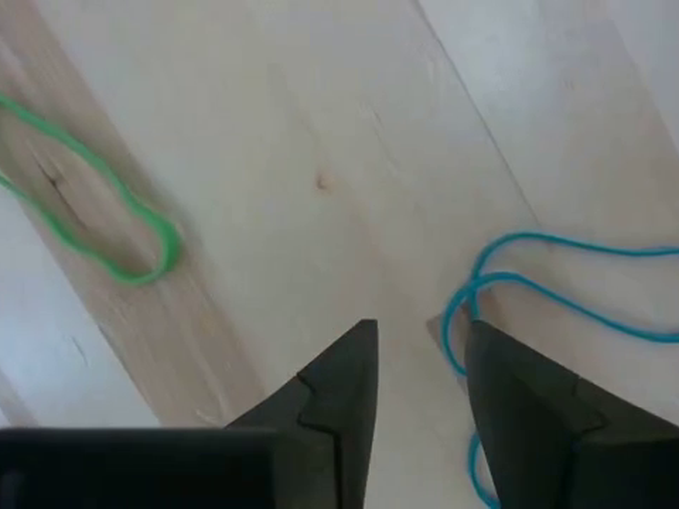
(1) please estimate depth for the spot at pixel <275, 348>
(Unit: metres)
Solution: 0.150m
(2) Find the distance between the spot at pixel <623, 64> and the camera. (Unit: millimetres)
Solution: 125mm
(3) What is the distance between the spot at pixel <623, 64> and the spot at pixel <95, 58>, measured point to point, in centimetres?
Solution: 15.5cm
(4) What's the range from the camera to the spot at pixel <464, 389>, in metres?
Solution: 0.144m
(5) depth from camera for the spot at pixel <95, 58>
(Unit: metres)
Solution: 0.144m
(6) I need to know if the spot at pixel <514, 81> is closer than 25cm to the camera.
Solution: yes
